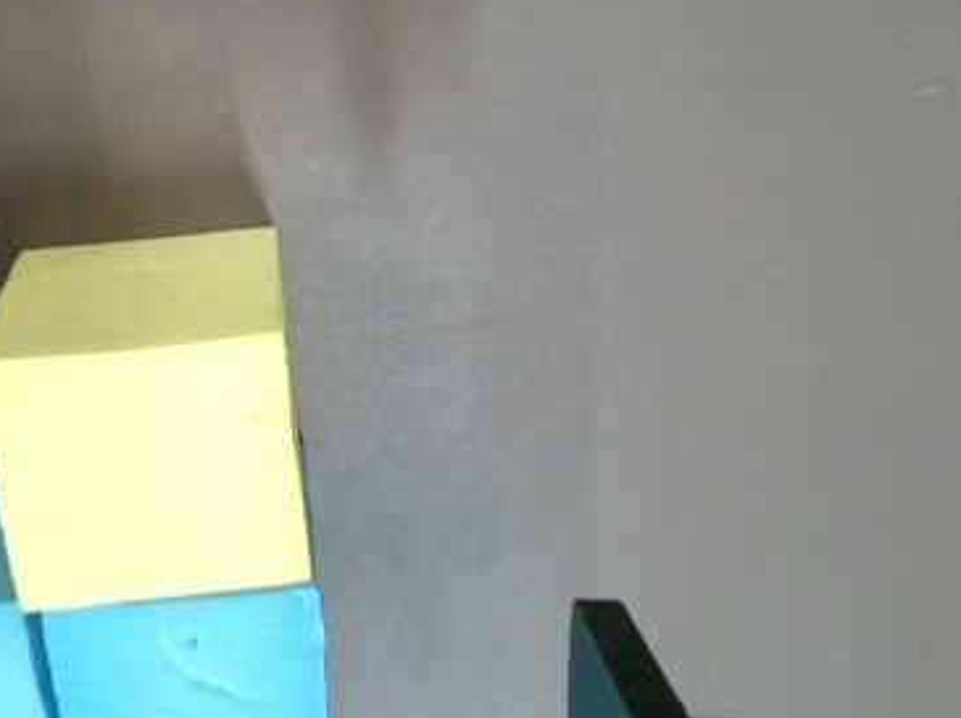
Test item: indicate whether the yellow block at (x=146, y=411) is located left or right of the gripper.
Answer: Left
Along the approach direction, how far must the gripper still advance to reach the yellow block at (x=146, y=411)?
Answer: 23 mm
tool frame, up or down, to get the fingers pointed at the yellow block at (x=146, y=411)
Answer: Up
